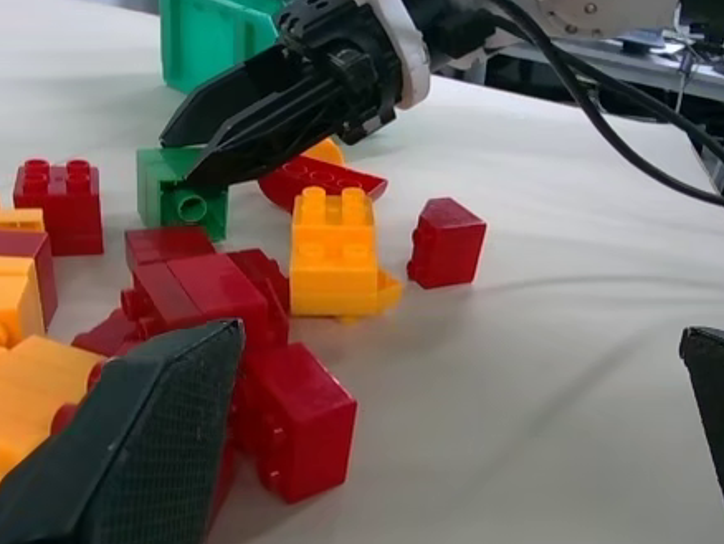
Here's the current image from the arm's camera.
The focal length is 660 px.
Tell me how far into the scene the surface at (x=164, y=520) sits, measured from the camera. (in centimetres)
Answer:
7.2 cm.
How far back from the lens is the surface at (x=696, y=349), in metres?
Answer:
0.095 m.
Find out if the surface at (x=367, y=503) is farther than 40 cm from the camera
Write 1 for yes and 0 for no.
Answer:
0
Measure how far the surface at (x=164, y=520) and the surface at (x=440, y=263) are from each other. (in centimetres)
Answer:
22.3 cm.
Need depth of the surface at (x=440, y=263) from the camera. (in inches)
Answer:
11.2 in.
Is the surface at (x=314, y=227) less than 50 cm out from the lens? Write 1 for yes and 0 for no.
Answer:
1
